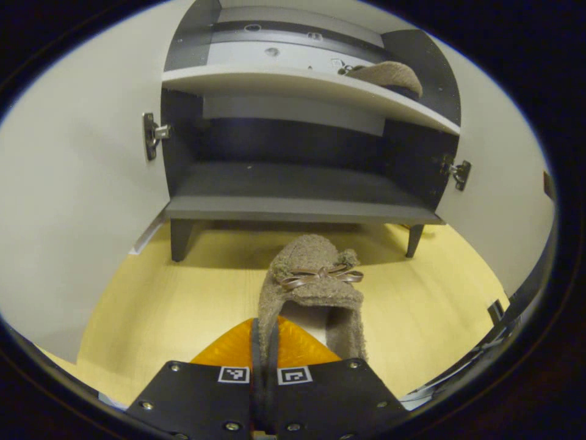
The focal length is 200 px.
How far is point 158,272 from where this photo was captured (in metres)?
0.23

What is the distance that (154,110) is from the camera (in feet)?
0.42

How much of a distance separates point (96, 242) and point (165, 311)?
157mm

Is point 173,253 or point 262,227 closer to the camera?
point 173,253

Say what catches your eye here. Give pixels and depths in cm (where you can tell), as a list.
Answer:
- dark bottom shelf (289, 183): 28.7 cm
- fuzzy brown shoe (314, 284)

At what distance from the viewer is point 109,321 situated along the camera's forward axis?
0.14 m

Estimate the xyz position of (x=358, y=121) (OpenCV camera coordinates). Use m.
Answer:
(0.159, -0.250, 0.376)

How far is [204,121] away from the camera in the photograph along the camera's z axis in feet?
1.01

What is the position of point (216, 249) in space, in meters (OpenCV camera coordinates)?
(-0.124, 0.056, 0.299)

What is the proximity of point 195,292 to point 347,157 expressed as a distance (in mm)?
435

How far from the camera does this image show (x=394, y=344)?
186 millimetres

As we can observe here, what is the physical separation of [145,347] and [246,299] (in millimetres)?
156

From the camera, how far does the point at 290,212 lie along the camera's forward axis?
218 mm

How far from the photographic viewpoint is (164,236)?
0.30 meters

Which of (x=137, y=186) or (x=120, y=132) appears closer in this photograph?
(x=120, y=132)

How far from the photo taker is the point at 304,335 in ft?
0.37

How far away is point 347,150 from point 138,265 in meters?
0.50

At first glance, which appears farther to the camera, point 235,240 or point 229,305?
point 235,240
